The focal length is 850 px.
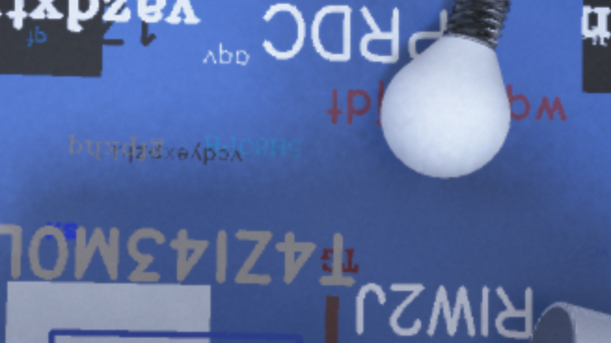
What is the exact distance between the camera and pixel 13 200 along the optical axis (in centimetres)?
21.4

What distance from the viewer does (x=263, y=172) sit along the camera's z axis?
223mm

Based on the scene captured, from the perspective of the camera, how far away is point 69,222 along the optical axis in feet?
0.709

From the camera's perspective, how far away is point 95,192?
21.7 cm

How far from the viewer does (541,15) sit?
0.233m

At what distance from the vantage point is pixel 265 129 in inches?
8.79

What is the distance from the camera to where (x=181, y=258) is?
22.0 cm

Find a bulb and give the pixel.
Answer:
[453,92]
